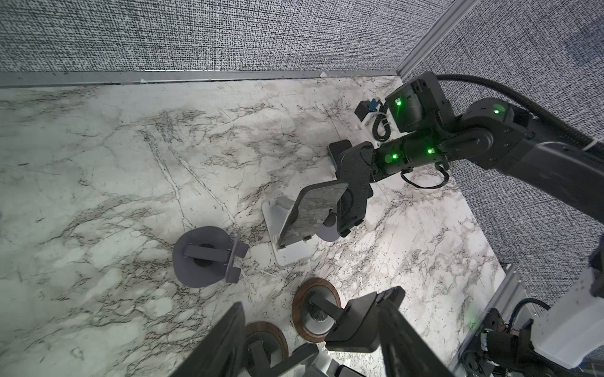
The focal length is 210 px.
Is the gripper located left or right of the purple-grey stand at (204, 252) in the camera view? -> Right.
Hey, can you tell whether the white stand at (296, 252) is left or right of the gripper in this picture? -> Left.
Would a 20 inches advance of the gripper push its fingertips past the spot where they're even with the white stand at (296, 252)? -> Yep.
